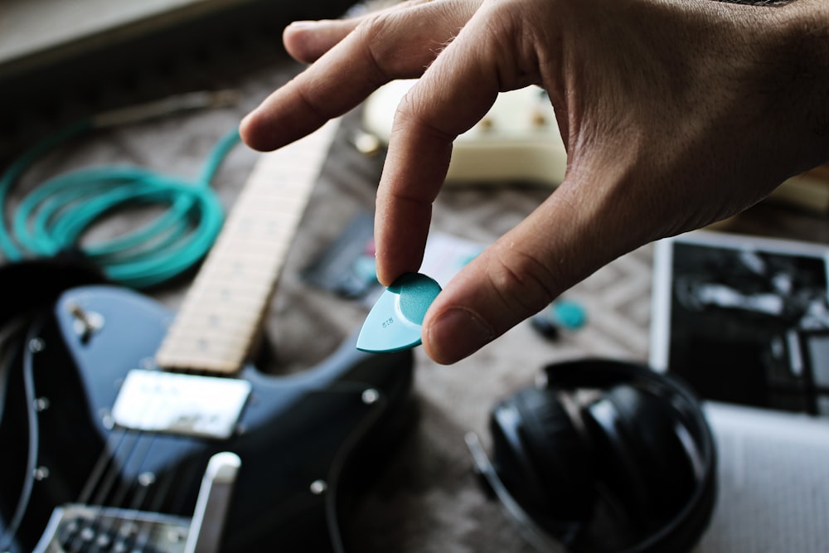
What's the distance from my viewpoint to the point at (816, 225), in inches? 33.5
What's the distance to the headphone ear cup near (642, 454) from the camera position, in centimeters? 56.5
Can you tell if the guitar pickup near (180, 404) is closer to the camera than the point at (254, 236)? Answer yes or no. Yes
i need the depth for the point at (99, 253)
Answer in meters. 0.833
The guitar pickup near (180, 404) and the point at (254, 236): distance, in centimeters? 15.4
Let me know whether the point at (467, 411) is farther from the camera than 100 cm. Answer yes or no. No
